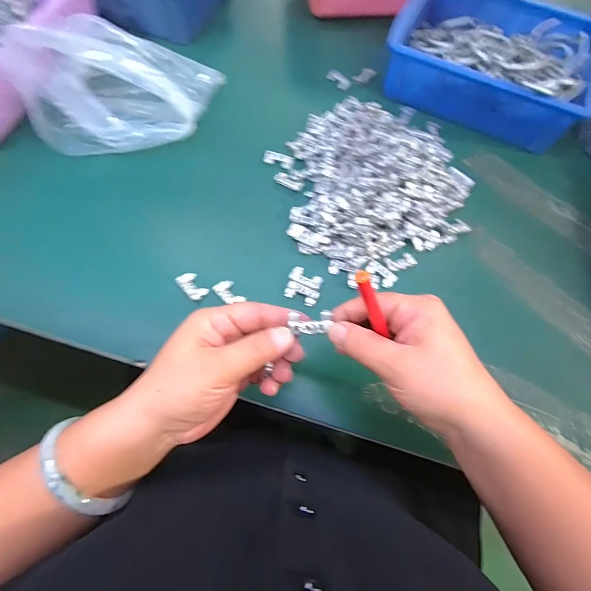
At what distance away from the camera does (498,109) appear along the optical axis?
407 mm

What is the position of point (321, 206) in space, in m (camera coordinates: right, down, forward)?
(0.029, -0.098, 0.377)

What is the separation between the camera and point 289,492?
0.212 m

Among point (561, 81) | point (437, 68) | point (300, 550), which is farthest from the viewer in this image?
point (437, 68)

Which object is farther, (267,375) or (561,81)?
(561,81)

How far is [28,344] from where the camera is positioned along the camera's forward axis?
107.8cm

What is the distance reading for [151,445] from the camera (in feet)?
0.710

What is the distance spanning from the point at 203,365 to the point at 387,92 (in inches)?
17.25

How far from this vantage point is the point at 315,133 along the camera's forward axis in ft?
1.392

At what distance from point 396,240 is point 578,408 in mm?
236

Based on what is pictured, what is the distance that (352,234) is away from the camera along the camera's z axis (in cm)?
35.8

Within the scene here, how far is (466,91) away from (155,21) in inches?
16.86

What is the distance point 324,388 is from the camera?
15.71 inches

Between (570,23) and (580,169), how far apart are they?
0.580 ft

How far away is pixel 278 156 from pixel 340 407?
12.01 inches

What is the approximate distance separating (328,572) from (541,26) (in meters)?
0.614

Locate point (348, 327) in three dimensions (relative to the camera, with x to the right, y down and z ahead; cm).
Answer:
(3.6, 2.1, 23.1)

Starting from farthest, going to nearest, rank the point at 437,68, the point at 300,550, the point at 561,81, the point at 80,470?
1. the point at 437,68
2. the point at 561,81
3. the point at 80,470
4. the point at 300,550

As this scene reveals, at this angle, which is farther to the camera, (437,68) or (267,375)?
(437,68)

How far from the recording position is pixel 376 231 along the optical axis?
1.206ft

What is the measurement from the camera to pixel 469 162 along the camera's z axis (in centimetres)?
42.0

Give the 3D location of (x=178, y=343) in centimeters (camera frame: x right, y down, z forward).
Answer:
(-7.5, 3.1, 22.1)

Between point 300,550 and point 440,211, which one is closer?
point 300,550
